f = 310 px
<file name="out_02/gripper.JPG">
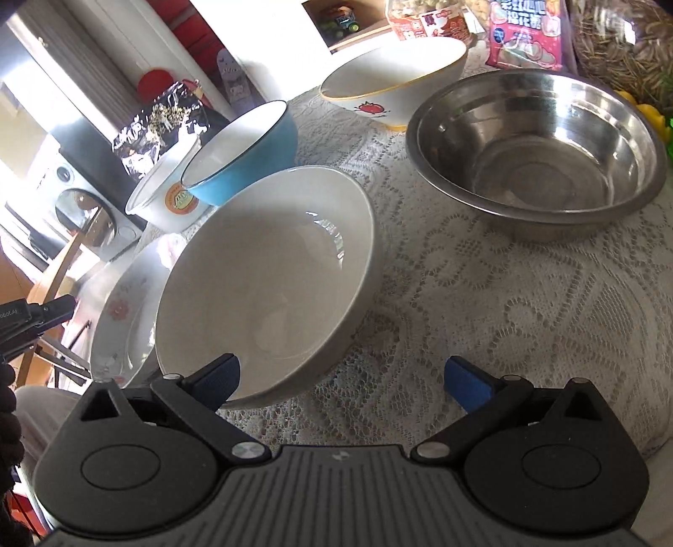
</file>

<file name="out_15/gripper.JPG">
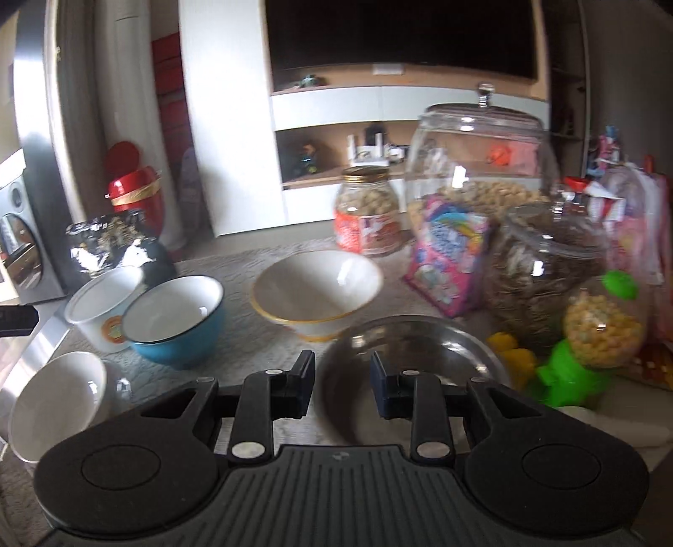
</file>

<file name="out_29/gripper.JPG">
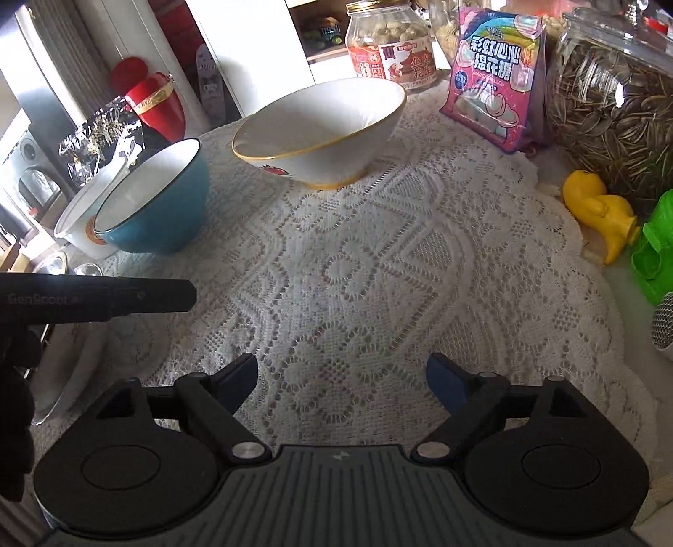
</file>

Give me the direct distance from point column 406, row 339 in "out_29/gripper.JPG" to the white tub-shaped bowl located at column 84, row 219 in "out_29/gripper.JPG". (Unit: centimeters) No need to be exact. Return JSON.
{"answer_cm": 37}
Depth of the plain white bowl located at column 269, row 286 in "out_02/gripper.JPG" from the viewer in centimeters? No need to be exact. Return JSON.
{"answer_cm": 22}
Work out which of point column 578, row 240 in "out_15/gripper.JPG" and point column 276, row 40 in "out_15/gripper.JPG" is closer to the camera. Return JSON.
{"answer": "point column 578, row 240 in \"out_15/gripper.JPG\""}
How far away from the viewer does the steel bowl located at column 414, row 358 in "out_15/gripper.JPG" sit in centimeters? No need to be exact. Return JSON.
{"answer_cm": 29}
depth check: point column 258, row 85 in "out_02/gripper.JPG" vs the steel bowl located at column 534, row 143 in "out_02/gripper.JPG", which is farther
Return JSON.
{"answer": "point column 258, row 85 in \"out_02/gripper.JPG\""}
